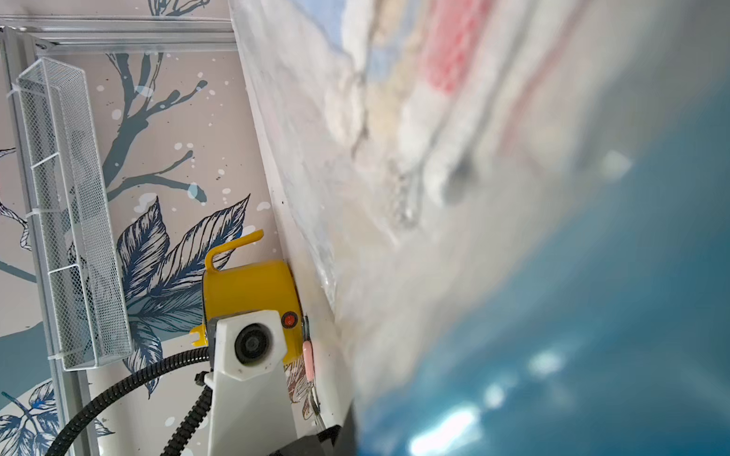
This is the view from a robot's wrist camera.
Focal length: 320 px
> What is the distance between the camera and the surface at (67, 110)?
About 20.6 inches.
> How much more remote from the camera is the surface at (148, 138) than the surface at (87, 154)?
About 3.8 inches.
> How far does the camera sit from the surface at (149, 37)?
About 24.7 inches.
